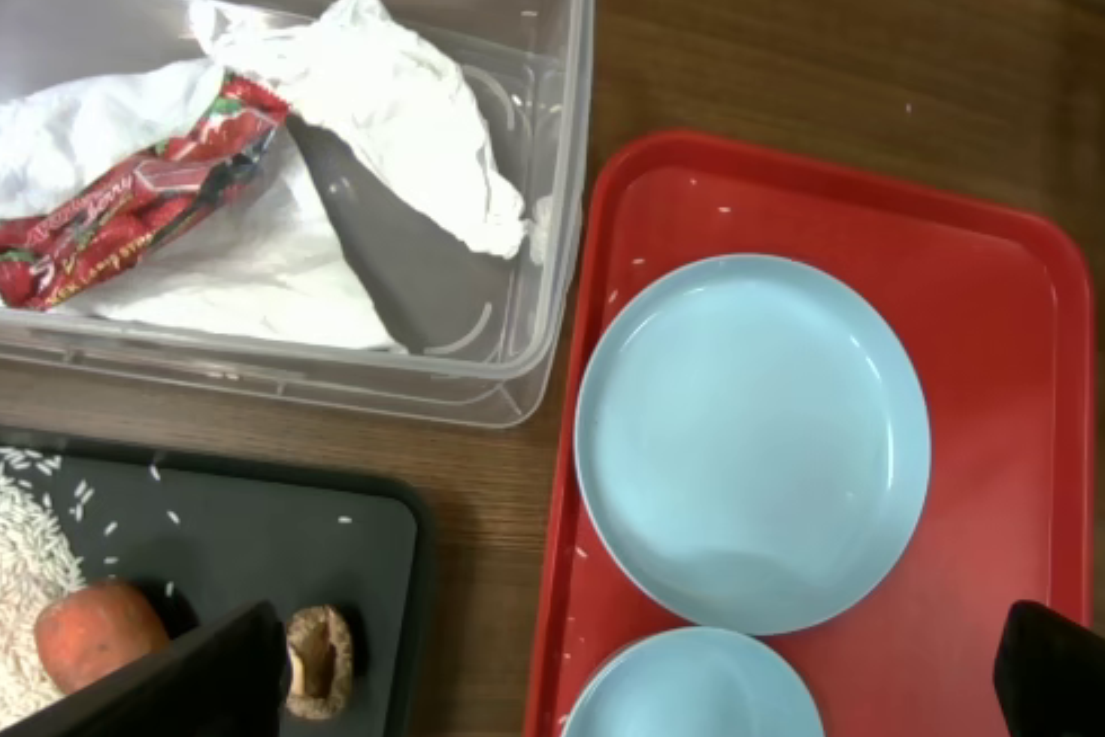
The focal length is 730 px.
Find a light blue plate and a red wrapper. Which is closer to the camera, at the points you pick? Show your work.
Light blue plate: pixel (754, 449), depth ~ 37.3 cm
Red wrapper: pixel (52, 253), depth ~ 27.7 cm
Compare the depths: 27.7 < 37.3
Closer: red wrapper
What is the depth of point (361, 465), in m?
0.331
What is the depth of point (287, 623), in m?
0.313
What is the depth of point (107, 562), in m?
0.301
